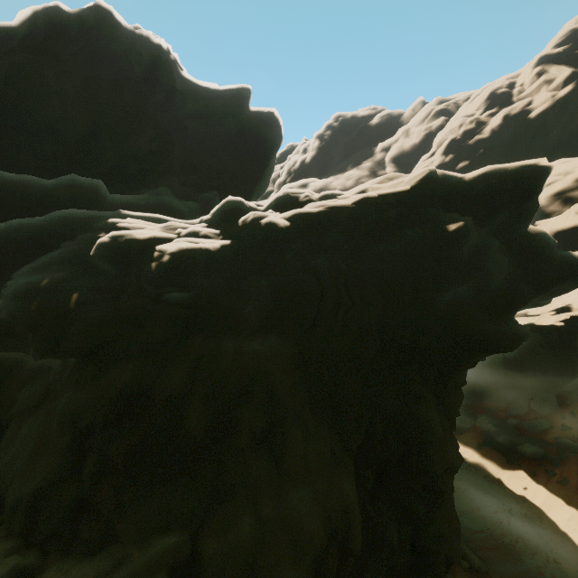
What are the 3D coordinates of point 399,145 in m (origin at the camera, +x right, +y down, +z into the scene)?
(27.71, -35.85, 72.38)

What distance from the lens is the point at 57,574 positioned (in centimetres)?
626

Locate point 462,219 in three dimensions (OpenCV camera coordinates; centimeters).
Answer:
(590, -237, 980)

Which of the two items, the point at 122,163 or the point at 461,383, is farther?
the point at 122,163

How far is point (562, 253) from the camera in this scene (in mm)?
11211

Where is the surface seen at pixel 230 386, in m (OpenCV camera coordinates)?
(-1.84, 3.10, 9.14)

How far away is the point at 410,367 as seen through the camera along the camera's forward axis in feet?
35.6

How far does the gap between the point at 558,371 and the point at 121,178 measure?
4311 centimetres

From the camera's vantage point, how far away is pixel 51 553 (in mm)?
6684

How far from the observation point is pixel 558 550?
15.0m

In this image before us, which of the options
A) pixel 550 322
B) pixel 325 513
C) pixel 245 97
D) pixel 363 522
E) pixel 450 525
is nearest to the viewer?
pixel 325 513

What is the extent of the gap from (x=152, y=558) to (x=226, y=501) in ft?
6.04

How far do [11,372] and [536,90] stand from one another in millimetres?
65547

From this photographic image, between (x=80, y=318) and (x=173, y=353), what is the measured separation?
9.25 ft

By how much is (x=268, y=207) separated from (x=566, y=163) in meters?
35.7

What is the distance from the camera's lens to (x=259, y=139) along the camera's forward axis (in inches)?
1580

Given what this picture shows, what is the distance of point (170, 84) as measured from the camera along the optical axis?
33.0 metres

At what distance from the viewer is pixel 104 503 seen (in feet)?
23.4

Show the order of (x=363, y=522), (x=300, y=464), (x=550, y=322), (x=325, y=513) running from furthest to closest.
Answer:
1. (x=550, y=322)
2. (x=363, y=522)
3. (x=300, y=464)
4. (x=325, y=513)

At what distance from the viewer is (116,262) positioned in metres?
9.77

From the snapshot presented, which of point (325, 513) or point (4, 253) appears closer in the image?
point (325, 513)

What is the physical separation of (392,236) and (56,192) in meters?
20.4

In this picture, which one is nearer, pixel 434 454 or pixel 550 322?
pixel 434 454
